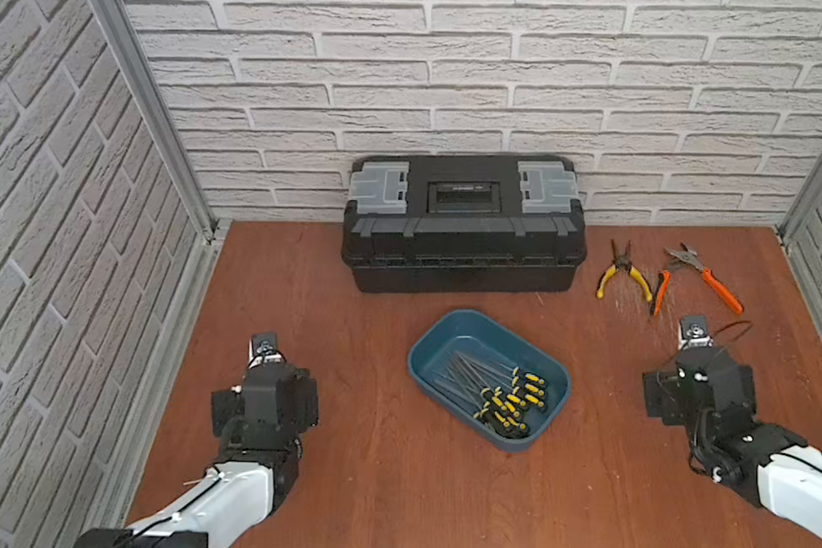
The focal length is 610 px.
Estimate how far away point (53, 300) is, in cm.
81.3
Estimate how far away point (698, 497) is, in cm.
89.2
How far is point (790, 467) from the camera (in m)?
0.585
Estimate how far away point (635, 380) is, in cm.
101.7
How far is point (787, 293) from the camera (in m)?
1.145
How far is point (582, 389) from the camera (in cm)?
100.3
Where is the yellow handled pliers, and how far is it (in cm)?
(624, 261), 118.0 cm
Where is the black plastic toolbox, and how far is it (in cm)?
(413, 224), 99.4 cm
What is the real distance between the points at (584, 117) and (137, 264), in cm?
80.5
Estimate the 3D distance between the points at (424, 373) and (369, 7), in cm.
57.5
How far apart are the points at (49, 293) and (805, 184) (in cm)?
127.3
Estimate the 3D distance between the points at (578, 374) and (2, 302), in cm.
79.9
